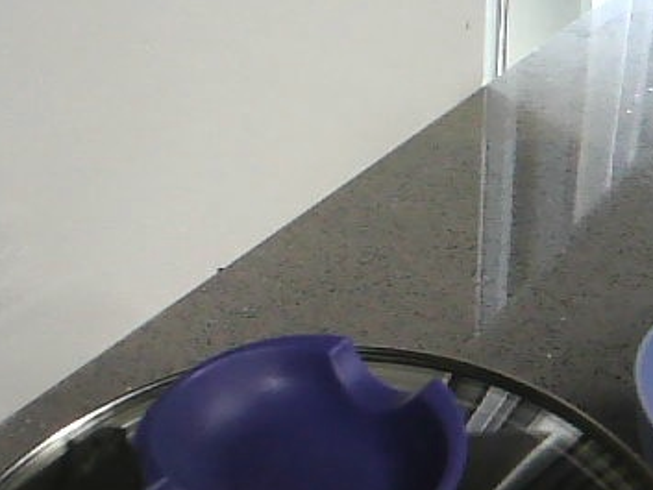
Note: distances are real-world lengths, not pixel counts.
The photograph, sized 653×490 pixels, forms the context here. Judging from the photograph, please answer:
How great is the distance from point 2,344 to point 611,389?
11.49 inches

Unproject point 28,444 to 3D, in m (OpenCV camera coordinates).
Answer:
(-0.135, 0.092, 0.440)

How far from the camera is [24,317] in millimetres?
445

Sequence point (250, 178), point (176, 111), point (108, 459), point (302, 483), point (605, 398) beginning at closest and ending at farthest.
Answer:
point (108, 459) < point (302, 483) < point (605, 398) < point (176, 111) < point (250, 178)

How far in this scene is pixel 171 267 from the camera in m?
0.517

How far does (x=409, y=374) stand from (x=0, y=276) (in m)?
0.246

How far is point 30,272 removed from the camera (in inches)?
17.31

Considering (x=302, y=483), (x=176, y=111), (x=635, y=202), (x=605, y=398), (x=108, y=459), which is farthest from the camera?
(x=635, y=202)

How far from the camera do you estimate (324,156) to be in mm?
608

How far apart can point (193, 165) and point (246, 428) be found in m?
0.341

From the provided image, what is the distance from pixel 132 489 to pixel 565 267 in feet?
1.544

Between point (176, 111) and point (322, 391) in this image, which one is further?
point (176, 111)

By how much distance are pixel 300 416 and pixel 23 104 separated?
27.4 cm

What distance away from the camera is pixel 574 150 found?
0.672m

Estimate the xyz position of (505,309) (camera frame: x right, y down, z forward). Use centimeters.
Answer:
(10.2, 3.7, 51.1)

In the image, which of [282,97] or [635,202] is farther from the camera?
[635,202]

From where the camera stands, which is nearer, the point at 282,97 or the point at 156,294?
the point at 156,294

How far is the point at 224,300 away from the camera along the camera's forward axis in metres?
0.530

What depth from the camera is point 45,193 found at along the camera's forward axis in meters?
0.432

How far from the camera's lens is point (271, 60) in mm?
533

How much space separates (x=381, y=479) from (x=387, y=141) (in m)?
0.513

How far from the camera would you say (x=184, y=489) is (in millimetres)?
165

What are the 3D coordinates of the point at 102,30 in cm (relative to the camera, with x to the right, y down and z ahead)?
(-10.1, -9.8, 43.1)
